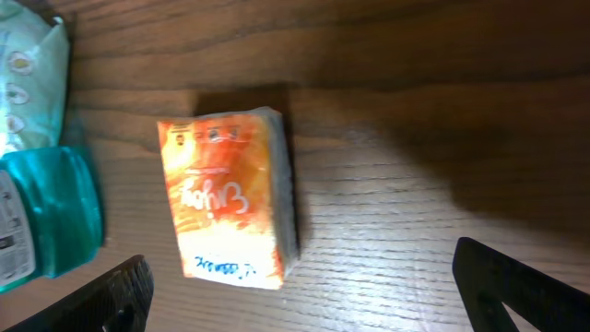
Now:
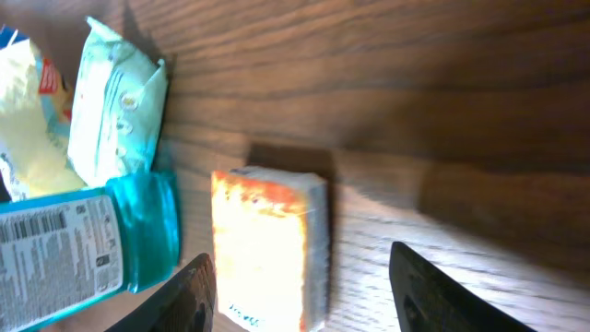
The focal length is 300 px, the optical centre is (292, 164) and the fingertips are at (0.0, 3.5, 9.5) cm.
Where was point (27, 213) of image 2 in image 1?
out of view
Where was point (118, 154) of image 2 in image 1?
[13, 128]
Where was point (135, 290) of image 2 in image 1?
[53, 275]
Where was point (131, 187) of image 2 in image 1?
[35, 162]
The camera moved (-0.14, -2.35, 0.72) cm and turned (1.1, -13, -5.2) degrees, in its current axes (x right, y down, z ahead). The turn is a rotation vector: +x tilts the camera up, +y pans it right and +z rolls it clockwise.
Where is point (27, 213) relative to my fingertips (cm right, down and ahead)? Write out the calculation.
Match in image 1: out of view, so can't triangulate
Estimated depth: about 14.5 cm
Right of the camera: about -13.0 cm
Down from the camera: about 2.4 cm
Offset = (right, down, depth) - fingertips = (-13.0, 2.4, 14.5) - (0.0, 3.5, 9.5) = (-13.0, -1.1, 5.0) cm
Between the fingers? no
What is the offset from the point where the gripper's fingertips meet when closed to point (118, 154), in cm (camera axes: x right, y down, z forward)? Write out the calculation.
Match in image 1: (13, 128)
Lens distortion: small
Without the rotation = (13, 128) rotated by (-1.1, 13, 5.2) degrees = (123, 121)
Parallax in y = 121 - 154 = -33 px
Pixels from centre = 121 - 164 = -43 px
Depth = (focal length * move down - pixels from centre * move ahead) / parallax = (300 * (-2.35) - (-43) * 0.72) / (-33) = (-705 - (-30.96)) / (-33) = -674.04 / (-33) = 20.4 cm
Right of the camera = (x - centre x) * depth / focal length = (118 - 292) * 20.4 / 300 = -11.8 cm
Down from the camera = (y - centre y) * depth / focal length = (154 - 164) * 20.4 / 300 = -0.7 cm
Offset = (right, down, depth) - fingertips = (-11.8, -0.7, 20.4) - (0.0, 3.5, 9.5) = (-11.8, -4.2, 10.9) cm
Between the fingers? no
